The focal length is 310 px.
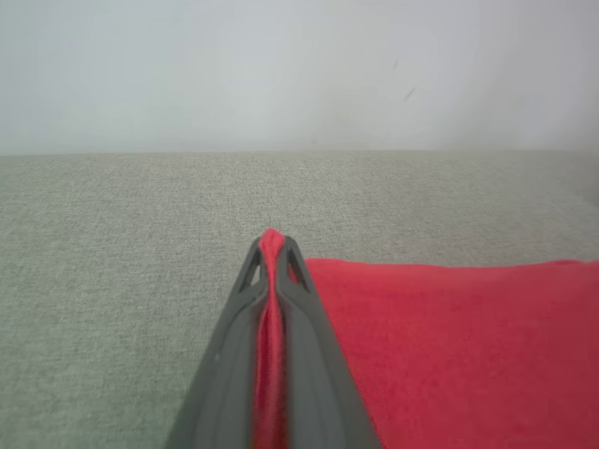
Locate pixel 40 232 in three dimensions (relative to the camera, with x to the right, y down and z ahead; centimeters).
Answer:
(-14.3, 0.4, 15.1)

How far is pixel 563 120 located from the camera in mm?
497

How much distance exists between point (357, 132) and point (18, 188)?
0.385 meters

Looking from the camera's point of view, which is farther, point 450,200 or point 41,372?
point 450,200

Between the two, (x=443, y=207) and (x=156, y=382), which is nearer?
(x=156, y=382)

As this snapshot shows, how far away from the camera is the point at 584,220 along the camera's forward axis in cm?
23.5

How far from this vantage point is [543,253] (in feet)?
0.640

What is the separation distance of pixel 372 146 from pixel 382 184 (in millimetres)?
241

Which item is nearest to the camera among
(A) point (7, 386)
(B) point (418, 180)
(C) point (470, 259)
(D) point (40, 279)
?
(A) point (7, 386)

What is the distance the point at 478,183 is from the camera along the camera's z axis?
260mm

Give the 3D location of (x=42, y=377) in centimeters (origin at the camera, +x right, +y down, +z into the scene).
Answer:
(-9.5, 5.7, 9.8)

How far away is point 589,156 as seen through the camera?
1.171 feet

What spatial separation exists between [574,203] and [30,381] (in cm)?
36.3

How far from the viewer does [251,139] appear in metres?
0.409

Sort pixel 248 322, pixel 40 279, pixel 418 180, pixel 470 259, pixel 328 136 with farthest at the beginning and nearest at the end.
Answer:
pixel 328 136 → pixel 418 180 → pixel 470 259 → pixel 40 279 → pixel 248 322

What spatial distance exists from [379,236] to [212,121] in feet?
0.942

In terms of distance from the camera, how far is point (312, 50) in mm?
356

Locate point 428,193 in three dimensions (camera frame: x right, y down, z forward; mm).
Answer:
(94, -22, 233)

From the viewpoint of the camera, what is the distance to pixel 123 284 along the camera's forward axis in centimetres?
13.4

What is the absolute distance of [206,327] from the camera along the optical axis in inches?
4.86

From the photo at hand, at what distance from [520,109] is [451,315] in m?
0.464

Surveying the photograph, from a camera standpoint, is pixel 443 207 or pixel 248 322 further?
pixel 443 207

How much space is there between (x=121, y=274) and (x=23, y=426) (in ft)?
0.224
